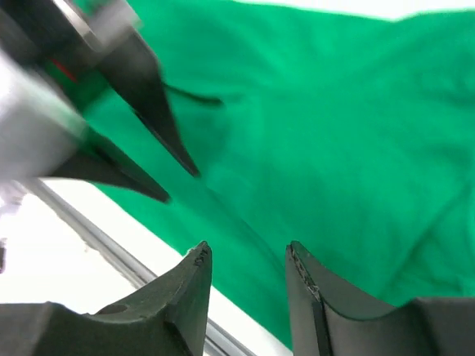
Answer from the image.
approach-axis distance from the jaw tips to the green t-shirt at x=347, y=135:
3.8 inches
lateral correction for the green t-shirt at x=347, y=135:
Right
